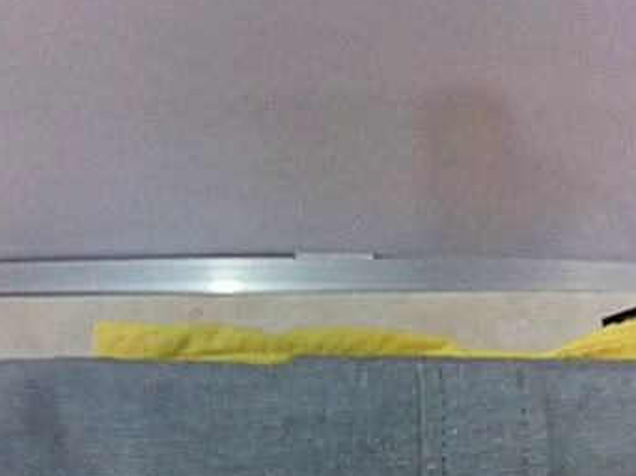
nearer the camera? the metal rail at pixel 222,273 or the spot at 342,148 the spot at 342,148
